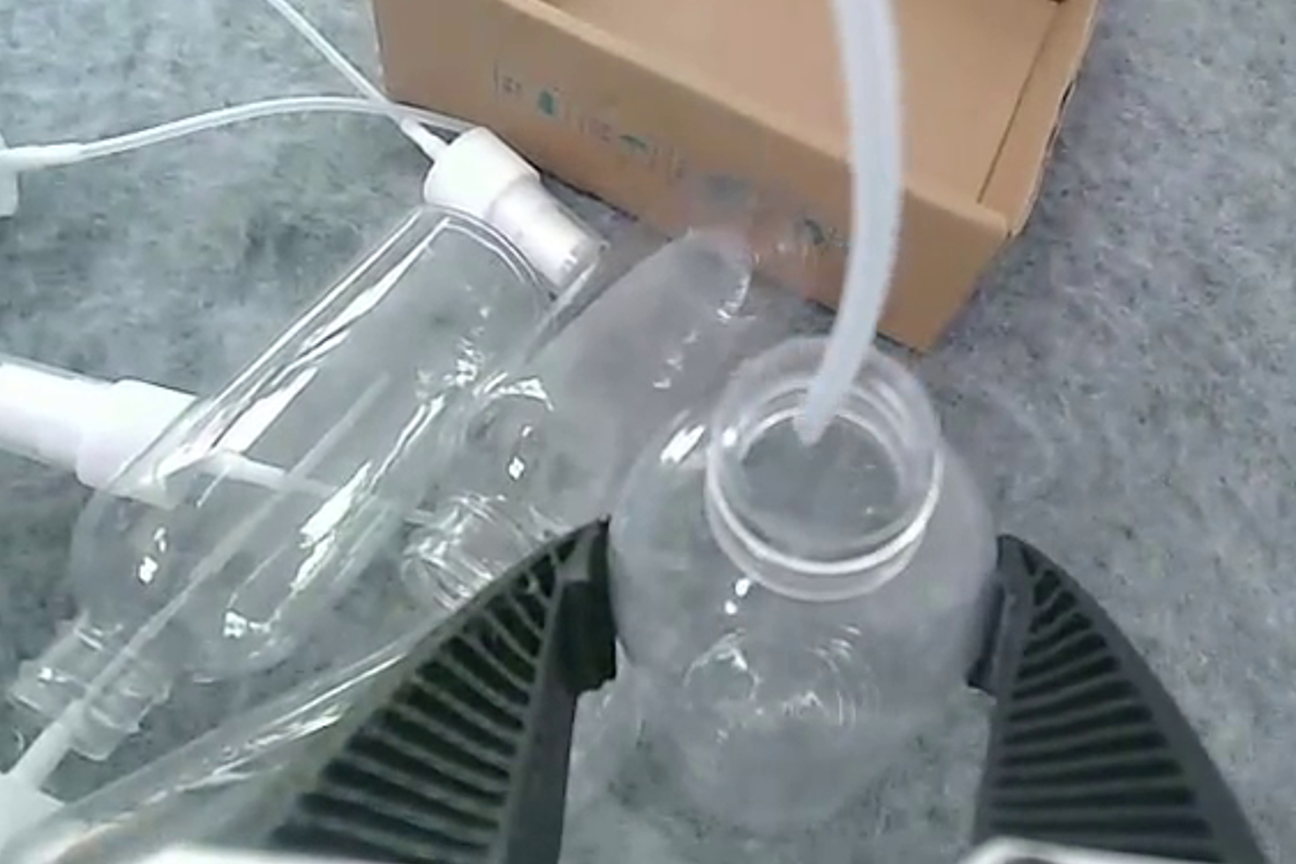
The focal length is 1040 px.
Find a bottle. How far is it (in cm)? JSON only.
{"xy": [803, 586], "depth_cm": 11.2}
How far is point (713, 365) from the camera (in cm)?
23.7
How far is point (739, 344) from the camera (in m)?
0.240
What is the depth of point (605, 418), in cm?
22.6
